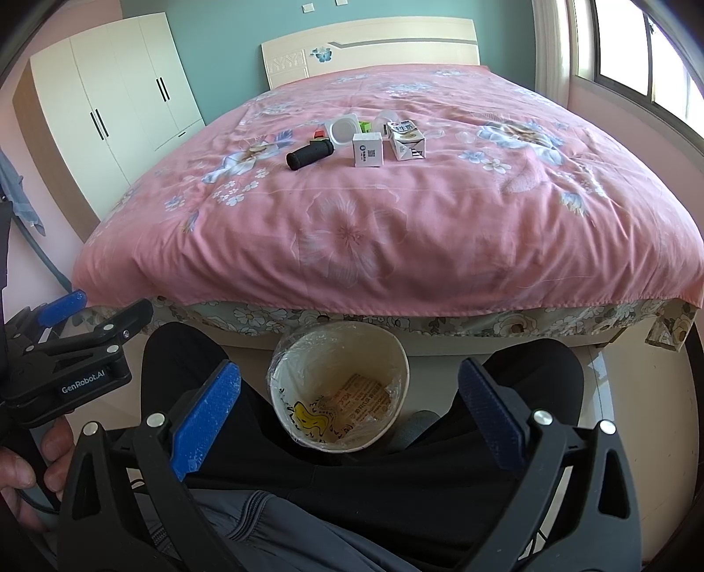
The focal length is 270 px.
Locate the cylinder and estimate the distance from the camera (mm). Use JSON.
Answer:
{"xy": [309, 154], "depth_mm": 413}

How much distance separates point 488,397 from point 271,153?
579mm

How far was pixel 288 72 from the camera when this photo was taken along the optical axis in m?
1.695

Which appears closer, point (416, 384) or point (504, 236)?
point (504, 236)

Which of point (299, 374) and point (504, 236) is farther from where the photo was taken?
point (299, 374)

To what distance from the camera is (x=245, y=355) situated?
87.2 centimetres

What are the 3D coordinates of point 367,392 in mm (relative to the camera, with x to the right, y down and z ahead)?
(49, 278, 685)

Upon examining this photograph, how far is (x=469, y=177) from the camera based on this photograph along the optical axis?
1.064 ft

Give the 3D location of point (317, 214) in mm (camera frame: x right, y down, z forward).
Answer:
(-41, -97, 345)

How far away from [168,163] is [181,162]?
5.38 inches

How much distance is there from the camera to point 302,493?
200mm

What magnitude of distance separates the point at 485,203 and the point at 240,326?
49.4 cm

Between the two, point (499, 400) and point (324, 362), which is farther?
point (324, 362)

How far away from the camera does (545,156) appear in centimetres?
35.7

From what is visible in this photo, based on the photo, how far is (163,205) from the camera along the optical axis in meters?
0.491

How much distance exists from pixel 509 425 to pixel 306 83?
2.077m

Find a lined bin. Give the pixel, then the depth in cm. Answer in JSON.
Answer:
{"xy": [339, 387], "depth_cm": 69.1}

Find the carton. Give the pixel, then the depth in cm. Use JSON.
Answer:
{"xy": [406, 140], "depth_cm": 36.6}

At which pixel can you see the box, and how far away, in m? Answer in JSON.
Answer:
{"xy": [368, 150], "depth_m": 0.354}

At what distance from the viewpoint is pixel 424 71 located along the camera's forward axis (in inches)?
49.30

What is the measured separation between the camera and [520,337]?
461 mm
